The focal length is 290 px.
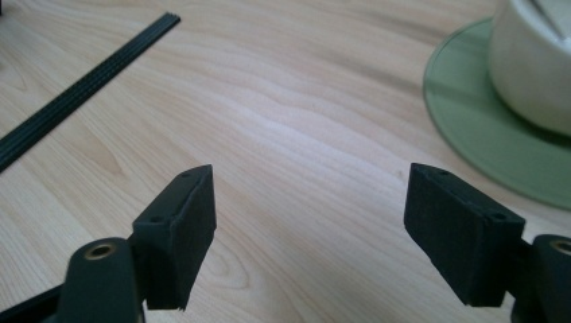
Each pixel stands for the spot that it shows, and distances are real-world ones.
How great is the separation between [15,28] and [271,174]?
325 mm

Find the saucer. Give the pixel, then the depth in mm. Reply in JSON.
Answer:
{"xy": [485, 135], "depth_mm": 178}

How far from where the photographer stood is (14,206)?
0.197 metres

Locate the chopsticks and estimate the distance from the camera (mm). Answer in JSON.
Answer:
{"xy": [81, 94], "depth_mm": 239}

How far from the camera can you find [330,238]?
164 mm

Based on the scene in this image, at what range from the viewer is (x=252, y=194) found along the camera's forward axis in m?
0.182

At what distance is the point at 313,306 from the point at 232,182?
86 mm

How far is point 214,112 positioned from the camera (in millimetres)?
216

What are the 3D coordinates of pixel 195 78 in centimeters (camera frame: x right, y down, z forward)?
(-7.2, -6.7, 23.6)

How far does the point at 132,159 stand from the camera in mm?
205

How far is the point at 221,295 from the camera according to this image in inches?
6.15

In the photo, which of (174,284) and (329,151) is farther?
(329,151)

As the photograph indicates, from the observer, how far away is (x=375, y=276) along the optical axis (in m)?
0.152

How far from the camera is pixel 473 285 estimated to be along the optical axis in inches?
2.68

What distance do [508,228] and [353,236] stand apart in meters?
0.103

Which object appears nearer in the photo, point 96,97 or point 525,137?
point 525,137

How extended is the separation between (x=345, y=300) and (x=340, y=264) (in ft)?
0.058

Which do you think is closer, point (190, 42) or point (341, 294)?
point (341, 294)

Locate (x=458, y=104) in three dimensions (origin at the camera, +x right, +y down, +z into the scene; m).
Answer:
(0.114, -0.037, 0.190)
